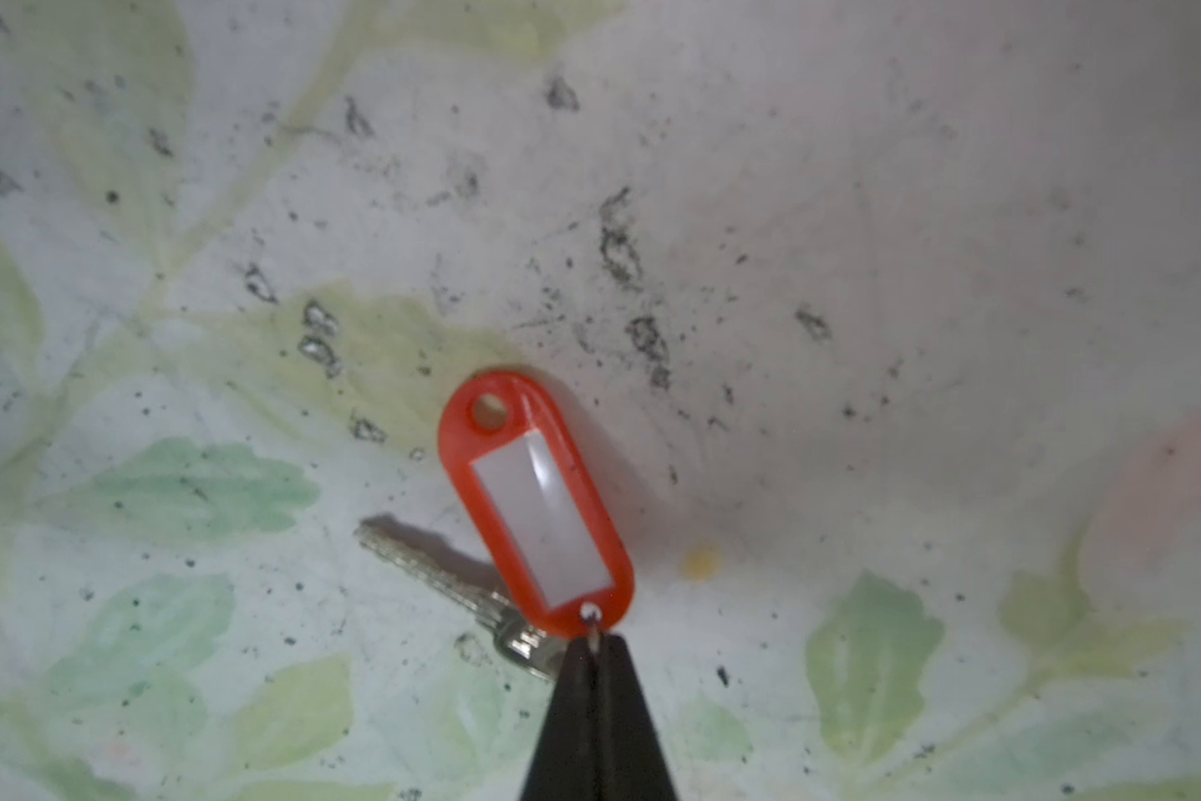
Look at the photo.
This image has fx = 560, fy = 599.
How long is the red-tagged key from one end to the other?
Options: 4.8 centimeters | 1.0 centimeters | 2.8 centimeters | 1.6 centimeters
4.8 centimeters
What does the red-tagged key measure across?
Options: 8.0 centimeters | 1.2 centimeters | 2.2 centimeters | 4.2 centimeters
2.2 centimeters
